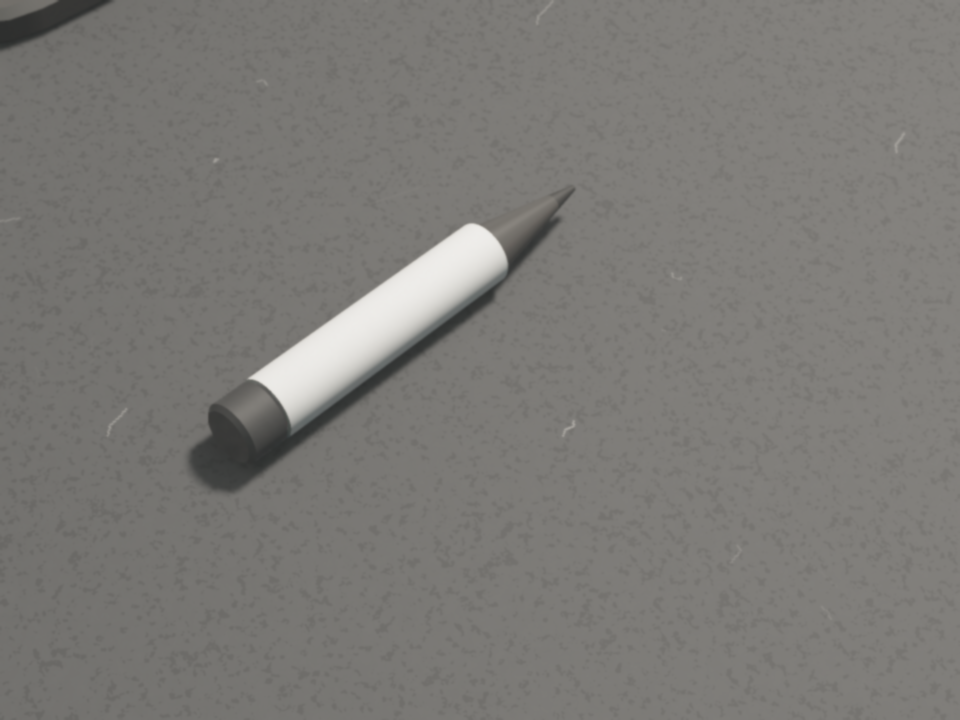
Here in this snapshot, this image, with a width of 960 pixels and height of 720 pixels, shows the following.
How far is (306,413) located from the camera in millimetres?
357

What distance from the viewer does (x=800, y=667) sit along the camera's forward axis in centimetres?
34.0

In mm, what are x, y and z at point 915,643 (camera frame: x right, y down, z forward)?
(80, 52, 345)

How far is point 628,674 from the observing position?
33.6cm

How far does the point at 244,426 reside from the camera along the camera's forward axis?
1.143ft

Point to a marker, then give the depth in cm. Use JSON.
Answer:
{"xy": [373, 331], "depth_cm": 36.5}

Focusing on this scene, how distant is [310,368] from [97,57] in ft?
0.370

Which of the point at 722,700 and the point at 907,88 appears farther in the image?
the point at 907,88

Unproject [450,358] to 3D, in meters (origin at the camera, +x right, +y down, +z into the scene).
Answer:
(-0.006, 0.000, 0.379)

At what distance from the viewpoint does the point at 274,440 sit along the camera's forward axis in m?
0.354

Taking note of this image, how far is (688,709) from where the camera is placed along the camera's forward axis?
0.332 meters

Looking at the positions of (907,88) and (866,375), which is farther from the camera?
(907,88)

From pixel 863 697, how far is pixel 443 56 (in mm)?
182

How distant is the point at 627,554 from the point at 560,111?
12.0cm

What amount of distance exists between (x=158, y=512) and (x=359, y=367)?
0.047 m

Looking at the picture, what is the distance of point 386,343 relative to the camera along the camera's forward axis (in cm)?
36.7

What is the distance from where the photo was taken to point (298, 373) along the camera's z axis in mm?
356
